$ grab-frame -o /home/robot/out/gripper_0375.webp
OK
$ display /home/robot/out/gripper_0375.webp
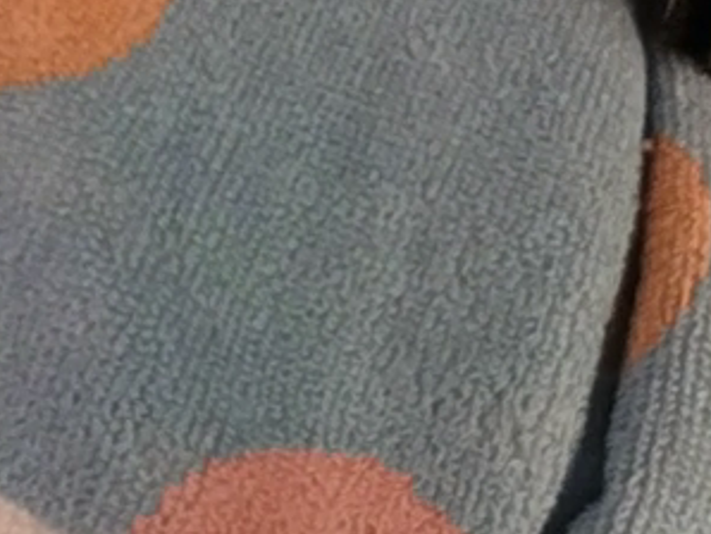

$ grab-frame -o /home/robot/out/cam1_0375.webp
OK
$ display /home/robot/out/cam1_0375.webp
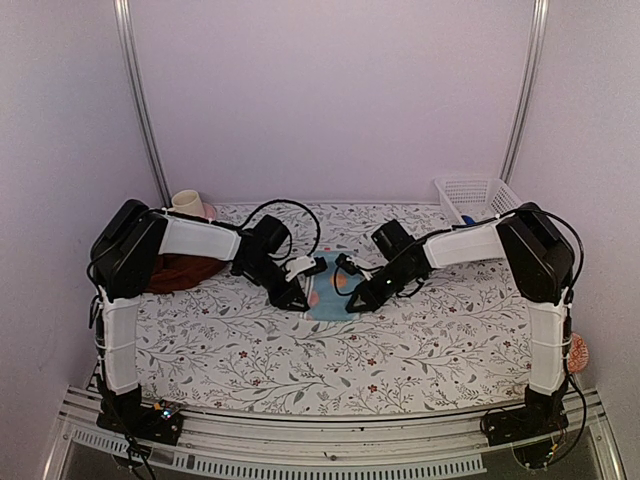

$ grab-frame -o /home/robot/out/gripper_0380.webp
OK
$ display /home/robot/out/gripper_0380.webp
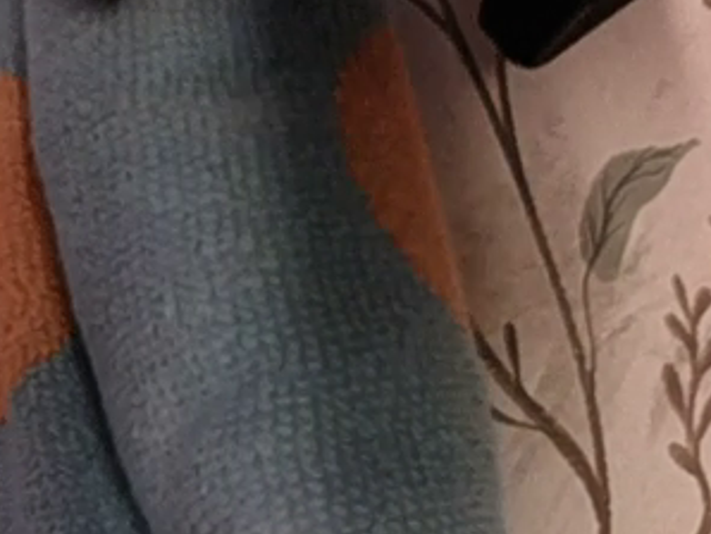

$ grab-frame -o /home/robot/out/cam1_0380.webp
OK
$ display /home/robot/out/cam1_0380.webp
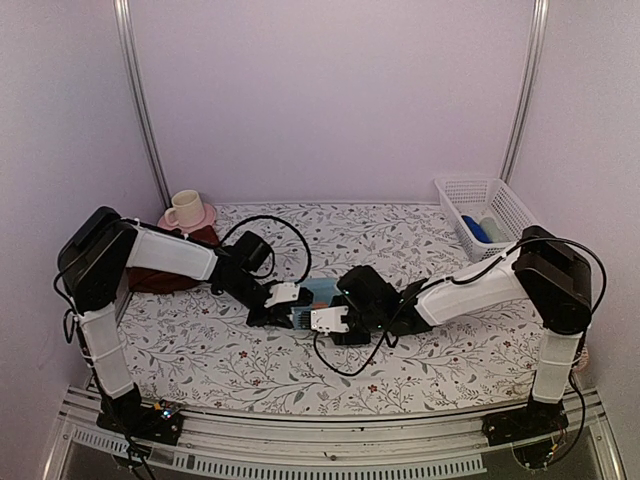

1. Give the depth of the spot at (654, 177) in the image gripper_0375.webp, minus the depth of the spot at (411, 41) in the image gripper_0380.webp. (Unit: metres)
-0.026
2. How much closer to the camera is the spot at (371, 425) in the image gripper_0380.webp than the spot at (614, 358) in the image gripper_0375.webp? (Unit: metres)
0.021
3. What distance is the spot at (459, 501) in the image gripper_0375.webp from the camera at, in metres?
0.087
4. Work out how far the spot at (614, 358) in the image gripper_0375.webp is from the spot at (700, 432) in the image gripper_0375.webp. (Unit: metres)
0.014
